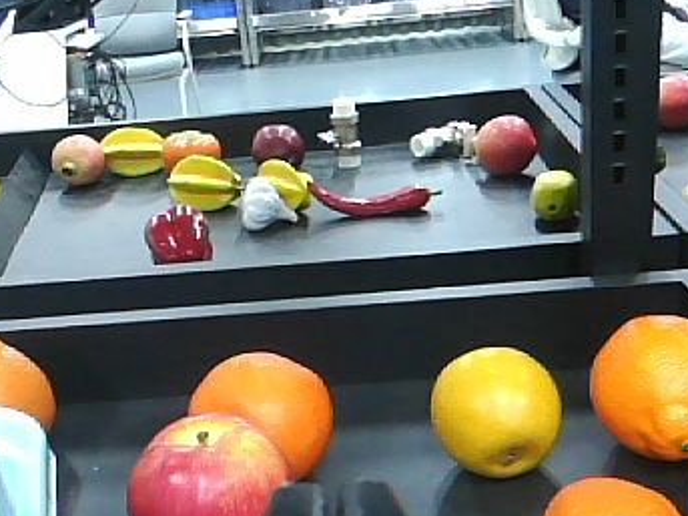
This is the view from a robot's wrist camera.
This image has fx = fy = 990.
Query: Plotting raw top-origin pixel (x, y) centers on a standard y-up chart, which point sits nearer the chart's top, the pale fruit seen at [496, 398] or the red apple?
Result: the red apple
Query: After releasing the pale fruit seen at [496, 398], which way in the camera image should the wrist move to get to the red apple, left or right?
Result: left
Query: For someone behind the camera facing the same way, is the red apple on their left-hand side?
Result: yes
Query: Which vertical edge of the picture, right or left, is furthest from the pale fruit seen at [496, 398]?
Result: left
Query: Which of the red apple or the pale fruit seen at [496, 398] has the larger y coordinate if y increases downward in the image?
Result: the red apple
